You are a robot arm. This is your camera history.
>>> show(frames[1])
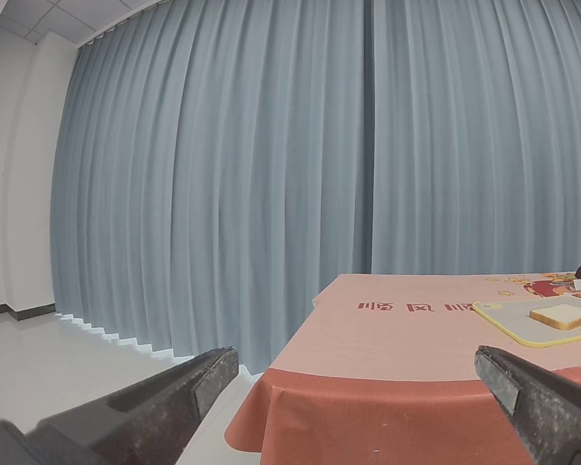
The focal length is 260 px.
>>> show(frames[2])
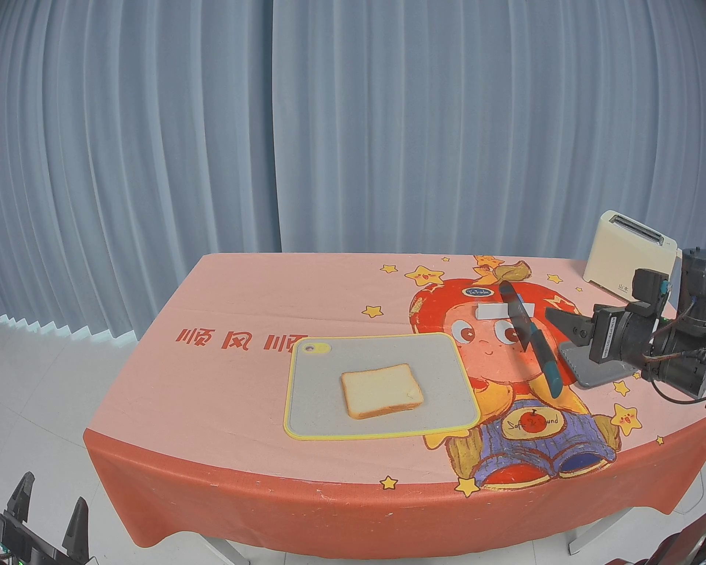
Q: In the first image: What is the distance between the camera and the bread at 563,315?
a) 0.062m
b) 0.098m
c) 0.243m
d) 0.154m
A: c
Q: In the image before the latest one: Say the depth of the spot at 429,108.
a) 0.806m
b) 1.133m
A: b
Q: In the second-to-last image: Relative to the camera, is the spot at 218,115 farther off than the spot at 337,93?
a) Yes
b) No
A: a
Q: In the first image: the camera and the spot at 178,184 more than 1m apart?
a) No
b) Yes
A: b
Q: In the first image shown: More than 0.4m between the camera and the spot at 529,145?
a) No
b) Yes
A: b
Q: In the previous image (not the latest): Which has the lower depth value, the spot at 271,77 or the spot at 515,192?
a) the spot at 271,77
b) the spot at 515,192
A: b
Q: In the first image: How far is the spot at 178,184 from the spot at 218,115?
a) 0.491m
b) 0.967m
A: a
